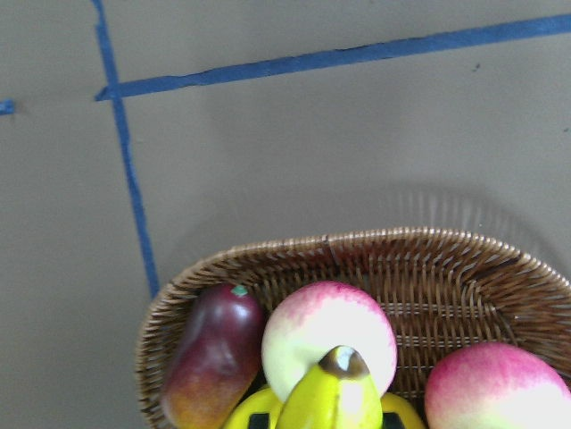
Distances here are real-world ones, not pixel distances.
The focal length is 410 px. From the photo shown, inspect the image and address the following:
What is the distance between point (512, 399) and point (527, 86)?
17.9 cm

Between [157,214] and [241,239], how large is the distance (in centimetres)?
6.8

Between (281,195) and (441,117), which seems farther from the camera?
(281,195)

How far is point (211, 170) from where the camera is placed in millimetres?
299

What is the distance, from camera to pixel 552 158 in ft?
0.830

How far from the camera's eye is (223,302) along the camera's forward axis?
263 millimetres

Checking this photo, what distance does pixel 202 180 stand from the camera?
30.2cm

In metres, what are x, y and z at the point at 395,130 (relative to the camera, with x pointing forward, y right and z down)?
(0.267, 0.071, -0.054)

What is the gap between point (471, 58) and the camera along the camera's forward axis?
24.9cm

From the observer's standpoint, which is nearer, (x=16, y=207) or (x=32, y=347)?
(x=16, y=207)

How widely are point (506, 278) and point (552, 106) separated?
0.106 metres

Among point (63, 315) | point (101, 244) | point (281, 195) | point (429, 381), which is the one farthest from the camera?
point (63, 315)

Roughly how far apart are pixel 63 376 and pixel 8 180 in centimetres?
18.1

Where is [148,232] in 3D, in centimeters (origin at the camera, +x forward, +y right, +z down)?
(32.1, -10.8, 1.5)

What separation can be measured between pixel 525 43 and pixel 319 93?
12.4 cm

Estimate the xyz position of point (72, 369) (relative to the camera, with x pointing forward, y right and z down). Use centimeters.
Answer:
(36.9, -19.2, 14.0)

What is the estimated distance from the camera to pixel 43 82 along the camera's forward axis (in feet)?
1.014

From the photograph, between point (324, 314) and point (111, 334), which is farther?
point (111, 334)

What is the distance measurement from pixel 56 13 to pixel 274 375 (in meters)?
0.290

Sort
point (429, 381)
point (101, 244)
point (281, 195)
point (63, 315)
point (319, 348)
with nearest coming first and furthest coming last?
point (319, 348), point (429, 381), point (281, 195), point (101, 244), point (63, 315)

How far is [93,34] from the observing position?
0.293 m

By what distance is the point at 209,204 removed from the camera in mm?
306

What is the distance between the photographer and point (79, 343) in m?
0.361
